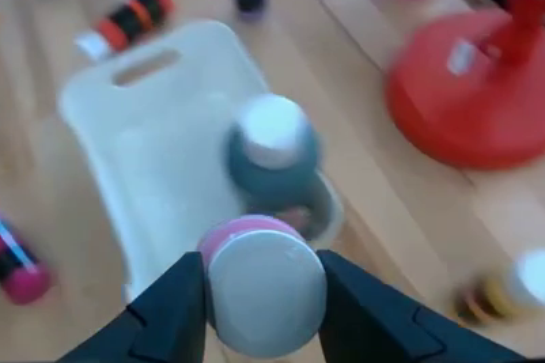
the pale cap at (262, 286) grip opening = 24mm
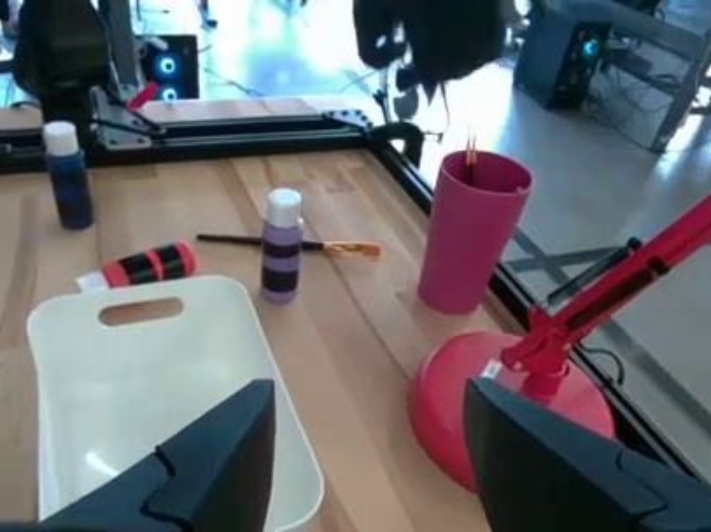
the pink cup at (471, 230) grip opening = 64mm
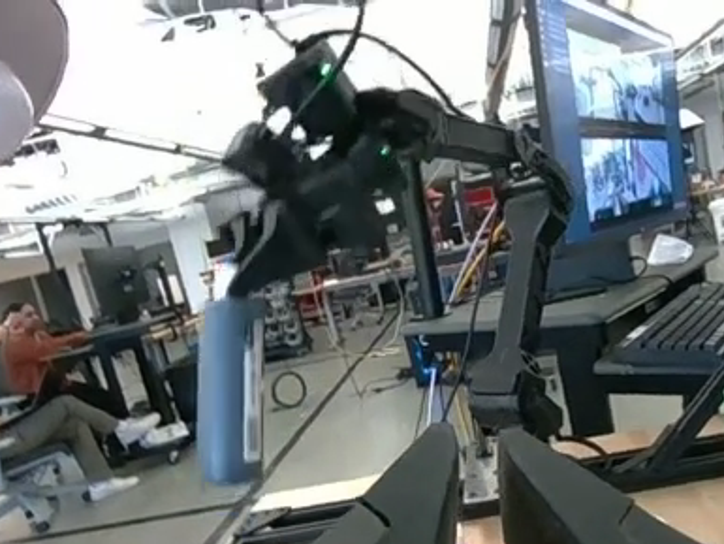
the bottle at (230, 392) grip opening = 45mm
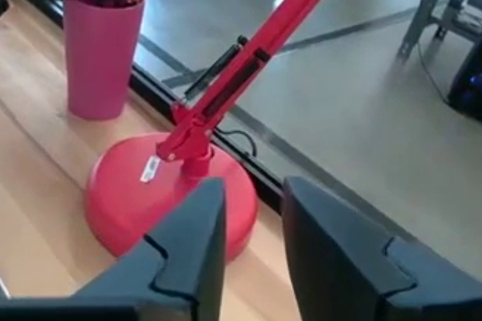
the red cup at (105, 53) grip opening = 65mm
